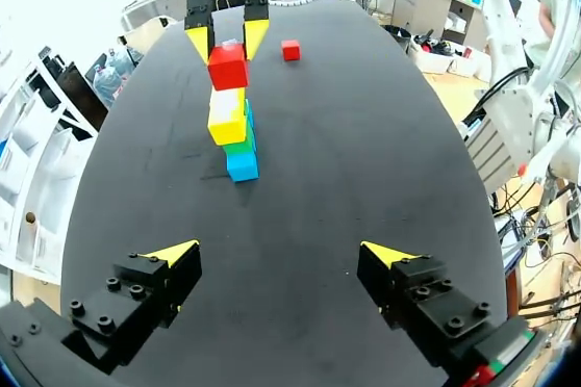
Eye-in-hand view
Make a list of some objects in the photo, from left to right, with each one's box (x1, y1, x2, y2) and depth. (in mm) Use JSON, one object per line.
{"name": "yellow block", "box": [141, 239, 199, 267], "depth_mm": 81}
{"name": "yellow block", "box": [185, 27, 209, 64], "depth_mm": 157}
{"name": "yellow block", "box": [208, 87, 247, 146], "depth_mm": 194}
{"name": "green block", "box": [223, 124, 255, 154], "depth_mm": 233}
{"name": "blue block", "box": [227, 152, 259, 182], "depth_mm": 241}
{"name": "yellow block", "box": [244, 19, 270, 60], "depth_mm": 160}
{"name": "yellow block", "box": [361, 241, 421, 267], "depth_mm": 82}
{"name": "white box", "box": [408, 40, 453, 74], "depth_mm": 1414}

